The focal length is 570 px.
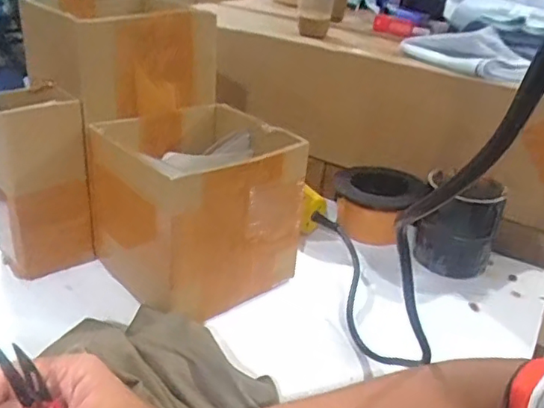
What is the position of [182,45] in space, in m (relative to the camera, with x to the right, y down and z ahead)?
(-0.092, -0.163, 0.585)

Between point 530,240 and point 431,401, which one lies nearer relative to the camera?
point 431,401

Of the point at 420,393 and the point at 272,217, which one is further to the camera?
the point at 272,217

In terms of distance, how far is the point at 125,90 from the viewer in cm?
54.1

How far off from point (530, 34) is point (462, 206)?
33.0 centimetres

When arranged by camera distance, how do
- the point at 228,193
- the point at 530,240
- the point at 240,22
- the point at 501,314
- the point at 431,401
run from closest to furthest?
the point at 431,401, the point at 228,193, the point at 501,314, the point at 530,240, the point at 240,22

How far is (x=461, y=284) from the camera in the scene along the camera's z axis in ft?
1.994

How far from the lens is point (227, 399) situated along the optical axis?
425mm

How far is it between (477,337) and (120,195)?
377 millimetres

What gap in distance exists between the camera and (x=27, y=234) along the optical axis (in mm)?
544

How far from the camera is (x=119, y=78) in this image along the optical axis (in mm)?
534

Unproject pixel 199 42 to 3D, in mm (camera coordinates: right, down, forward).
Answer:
(-76, -169, 595)

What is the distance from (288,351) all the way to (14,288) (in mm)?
274

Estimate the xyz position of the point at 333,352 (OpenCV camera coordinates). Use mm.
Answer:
(55, 131, 508)

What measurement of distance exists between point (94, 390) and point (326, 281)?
1.041 feet

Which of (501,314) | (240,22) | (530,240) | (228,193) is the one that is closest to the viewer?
(228,193)

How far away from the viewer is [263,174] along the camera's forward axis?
1.677 ft

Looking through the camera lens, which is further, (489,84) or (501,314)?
(489,84)

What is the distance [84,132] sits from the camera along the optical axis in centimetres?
54.1

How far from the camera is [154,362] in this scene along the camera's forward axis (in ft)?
1.473

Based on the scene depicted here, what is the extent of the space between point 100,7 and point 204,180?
32.9cm

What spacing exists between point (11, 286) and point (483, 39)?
628mm

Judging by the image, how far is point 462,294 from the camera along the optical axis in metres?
0.595
